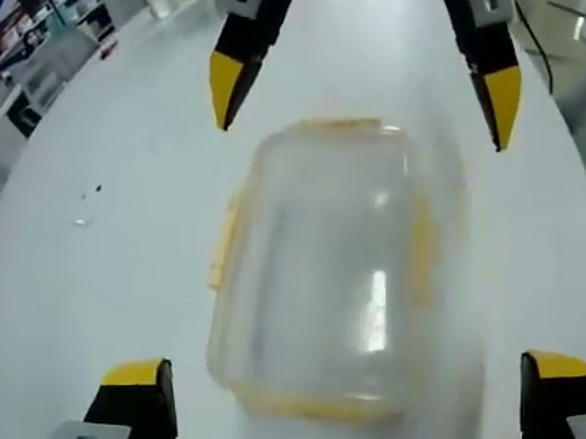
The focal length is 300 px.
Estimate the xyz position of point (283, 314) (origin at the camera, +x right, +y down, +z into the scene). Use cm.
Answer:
(-0.8, 7.1, 22.0)

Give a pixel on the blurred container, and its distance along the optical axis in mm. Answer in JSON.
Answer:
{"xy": [326, 270], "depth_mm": 228}

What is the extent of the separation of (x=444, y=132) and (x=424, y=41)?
194 millimetres

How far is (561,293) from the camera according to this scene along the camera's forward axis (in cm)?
16.3

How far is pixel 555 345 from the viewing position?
0.147 m

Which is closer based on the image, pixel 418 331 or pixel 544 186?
pixel 418 331

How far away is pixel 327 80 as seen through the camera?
341mm

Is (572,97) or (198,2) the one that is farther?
(198,2)

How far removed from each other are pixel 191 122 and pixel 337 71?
0.198 meters

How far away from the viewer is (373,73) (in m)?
0.330

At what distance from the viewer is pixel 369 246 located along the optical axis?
22.9cm

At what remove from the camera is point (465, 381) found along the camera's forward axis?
0.161 meters

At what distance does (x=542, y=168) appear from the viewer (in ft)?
0.710

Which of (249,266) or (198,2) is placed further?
(198,2)

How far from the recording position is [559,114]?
0.785ft

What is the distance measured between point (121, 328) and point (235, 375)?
134 mm

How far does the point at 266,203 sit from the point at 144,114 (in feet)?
0.986

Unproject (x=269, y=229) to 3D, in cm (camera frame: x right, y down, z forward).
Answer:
(-2.0, 0.8, 25.8)
